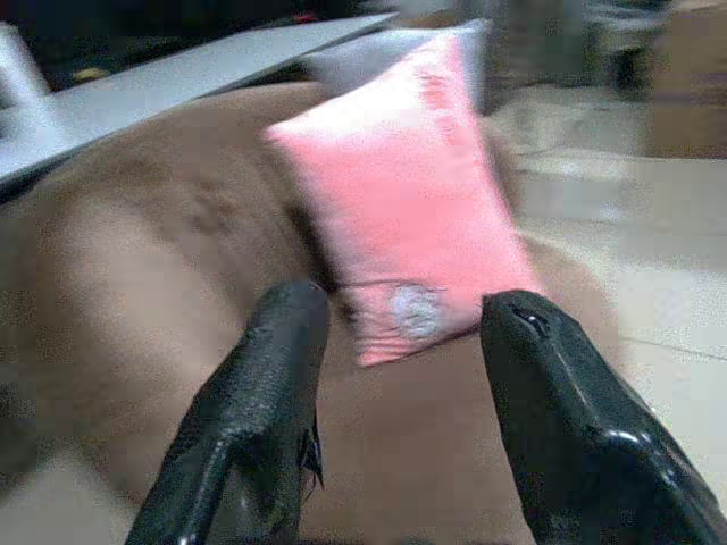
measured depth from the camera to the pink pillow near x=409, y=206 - 59.5 centimetres
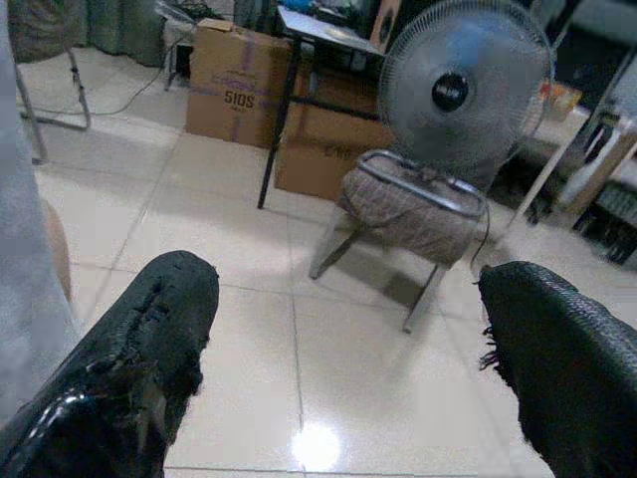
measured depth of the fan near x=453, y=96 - 102.3 centimetres
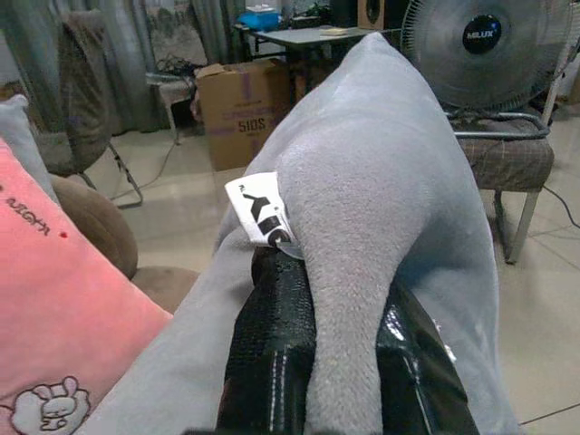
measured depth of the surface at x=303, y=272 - 6.6 centimetres
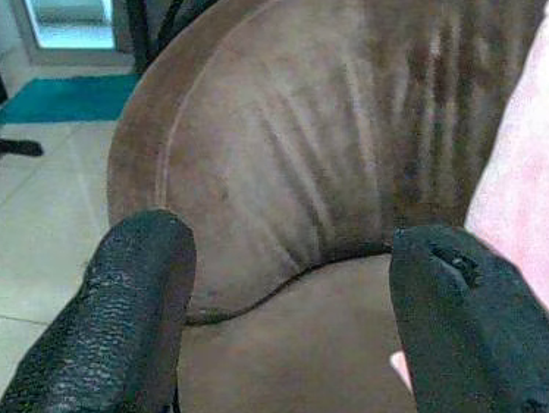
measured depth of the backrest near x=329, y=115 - 66.7 centimetres
